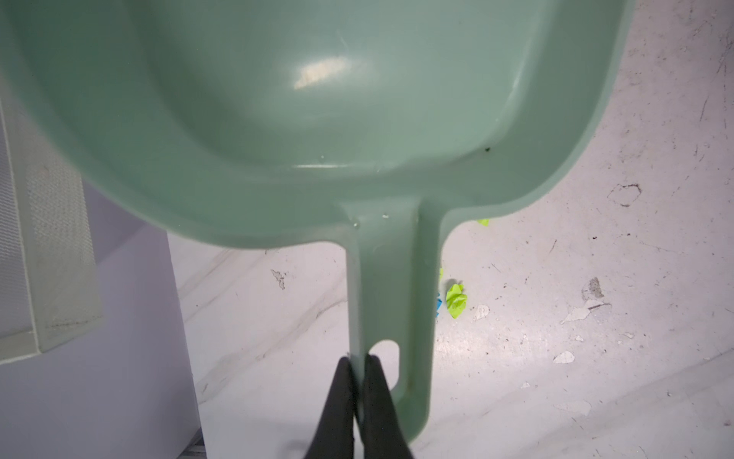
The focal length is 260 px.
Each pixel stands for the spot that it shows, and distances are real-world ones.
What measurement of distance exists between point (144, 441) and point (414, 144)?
530 millimetres

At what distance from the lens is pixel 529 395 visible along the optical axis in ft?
0.868

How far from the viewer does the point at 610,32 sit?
0.249 feet

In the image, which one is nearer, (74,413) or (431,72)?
(431,72)

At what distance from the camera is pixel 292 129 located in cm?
8.6

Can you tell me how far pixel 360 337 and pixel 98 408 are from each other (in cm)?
44.8

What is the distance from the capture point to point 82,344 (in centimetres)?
31.6

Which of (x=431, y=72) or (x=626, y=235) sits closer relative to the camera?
(x=431, y=72)

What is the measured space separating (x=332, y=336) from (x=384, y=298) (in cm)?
26.2

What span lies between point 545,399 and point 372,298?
0.960ft

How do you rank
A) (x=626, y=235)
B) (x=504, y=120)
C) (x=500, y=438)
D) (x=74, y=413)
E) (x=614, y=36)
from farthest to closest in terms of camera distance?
(x=74, y=413) → (x=500, y=438) → (x=626, y=235) → (x=504, y=120) → (x=614, y=36)

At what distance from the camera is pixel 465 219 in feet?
0.247

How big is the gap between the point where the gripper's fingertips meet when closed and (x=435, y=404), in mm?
254

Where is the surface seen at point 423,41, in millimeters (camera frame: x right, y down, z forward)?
(21, -58, 86)

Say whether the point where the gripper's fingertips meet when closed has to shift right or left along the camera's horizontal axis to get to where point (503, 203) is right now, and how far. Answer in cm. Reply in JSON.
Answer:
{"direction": "right", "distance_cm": 4.4}

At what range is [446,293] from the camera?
11.10 inches

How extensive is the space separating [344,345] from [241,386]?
0.169 m

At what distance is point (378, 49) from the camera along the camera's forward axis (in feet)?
0.276

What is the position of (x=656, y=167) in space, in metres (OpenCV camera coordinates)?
(0.265, -0.049, 0.229)

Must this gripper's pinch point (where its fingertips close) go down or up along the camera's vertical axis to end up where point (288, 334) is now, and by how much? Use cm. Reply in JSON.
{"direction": "down", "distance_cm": 8.0}

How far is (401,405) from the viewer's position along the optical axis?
0.312ft

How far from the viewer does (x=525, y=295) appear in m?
0.261

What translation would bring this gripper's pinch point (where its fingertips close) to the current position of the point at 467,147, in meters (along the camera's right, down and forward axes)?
(0.043, -0.080, 0.008)

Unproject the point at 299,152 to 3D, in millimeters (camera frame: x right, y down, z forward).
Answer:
(-21, -24, 89)

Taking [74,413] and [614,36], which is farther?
[74,413]

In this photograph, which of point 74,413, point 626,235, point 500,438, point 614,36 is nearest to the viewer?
point 614,36

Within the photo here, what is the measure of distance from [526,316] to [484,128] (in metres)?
0.235
